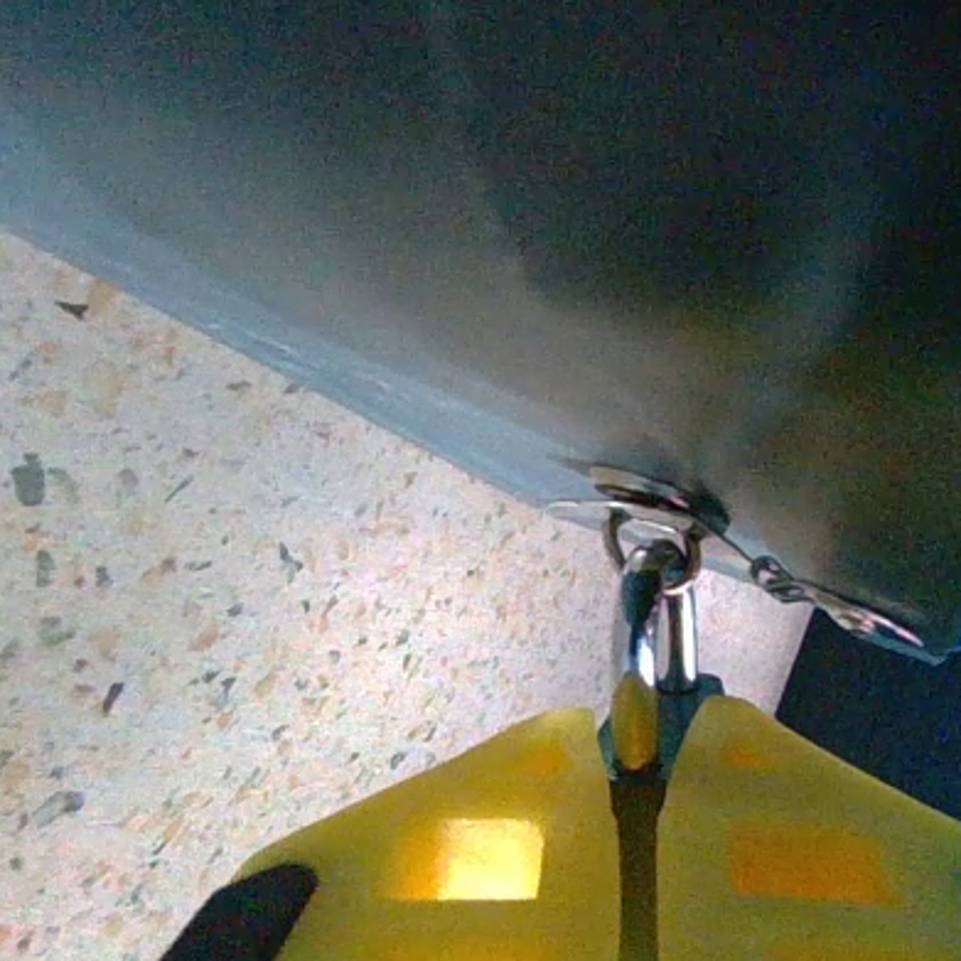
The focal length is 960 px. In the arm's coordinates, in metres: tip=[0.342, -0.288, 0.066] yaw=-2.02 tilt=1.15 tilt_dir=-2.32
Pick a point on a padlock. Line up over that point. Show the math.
Padlock: pixel (659, 635)
Where the gripper would land: (219, 574)
Error right in the picture ≈ 0.011 m
Error up in the picture ≈ 0.005 m, ignoring height (the point only appears below the landing spot because of the viewpoint)
Picture right, in the arm's axes = (cos(yaw), sin(yaw)) = (cos(-2.02), sin(-2.02)) = (-0.434, -0.901)
Picture up, in the arm's axes = (-sin(yaw), cos(yaw)) = (0.901, -0.434)
Move = error right * picture right + error up * picture up = 0.011 * (-0.434, -0.901) + 0.005 * (0.901, -0.434) = (0.000, -0.012) m
Goal = tip + move = (0.342, -0.288) + (0.000, -0.012) = (0.342, -0.300) m
Distance to move = sqrt(0.000^2 + (-0.012)^2) = 0.012 m
Already lined up (within 0.02 m)? 0.012 < 0.02, so yes
